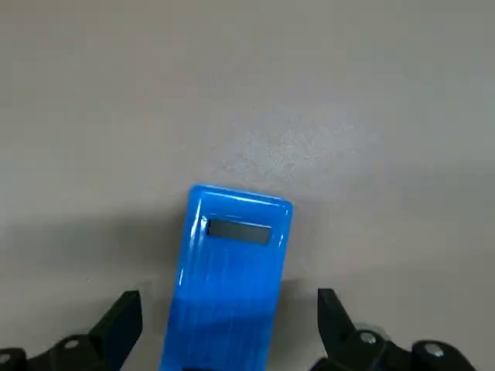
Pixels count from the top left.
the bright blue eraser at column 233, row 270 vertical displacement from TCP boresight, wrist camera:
1.7 centimeters up.
